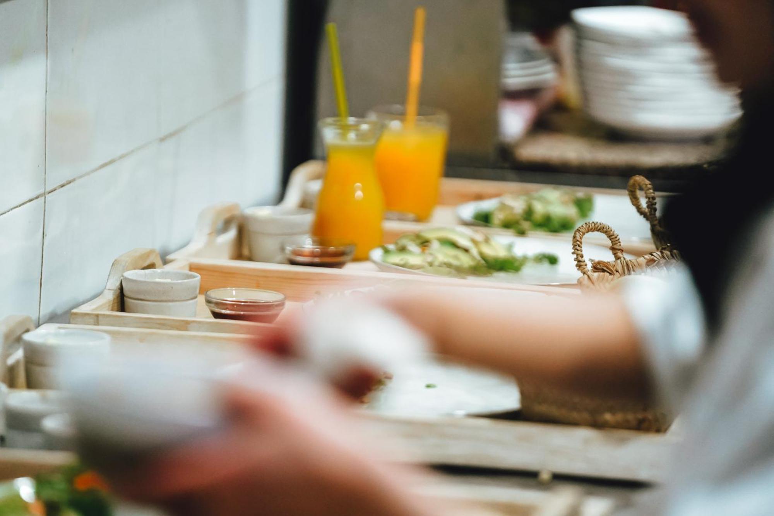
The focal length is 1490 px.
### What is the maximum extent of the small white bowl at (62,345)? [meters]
Roughly 0.06 meters.

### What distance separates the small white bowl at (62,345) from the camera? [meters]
Roughly 1.07 meters.

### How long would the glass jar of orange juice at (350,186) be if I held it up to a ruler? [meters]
Roughly 0.14 meters.

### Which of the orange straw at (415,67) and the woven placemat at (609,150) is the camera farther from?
The woven placemat.

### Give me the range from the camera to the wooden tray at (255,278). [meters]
Roughly 1.38 meters.

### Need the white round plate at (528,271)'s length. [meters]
Roughly 0.24 meters.

